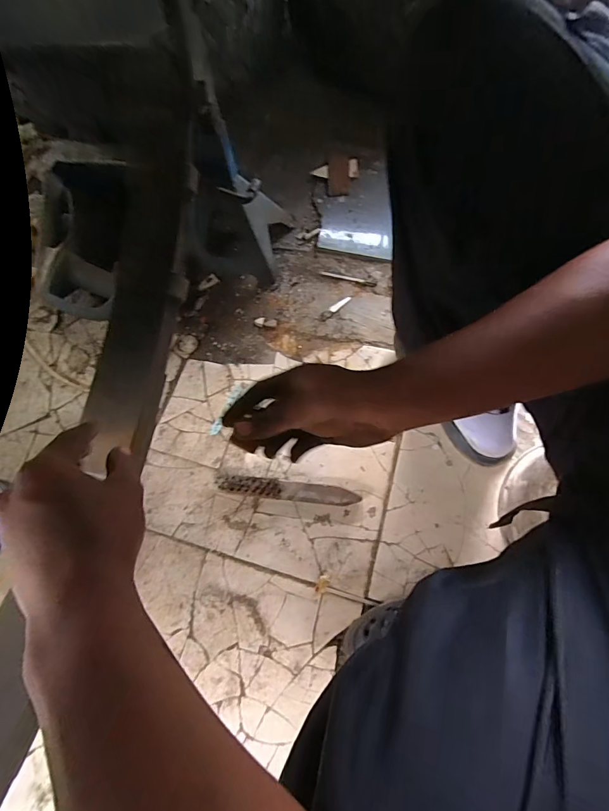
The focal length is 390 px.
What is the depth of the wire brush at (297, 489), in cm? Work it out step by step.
Edge pixels: (216, 482), (361, 499)
Actual size across the line of sight: about 23.0 cm
Size in the image = sqrt((361 - 216)^2 + (499 - 482)^2) = 146 px
Distance = focal length * actual size / size in the image = 390 * 23.0 / 146 = 61.4 cm
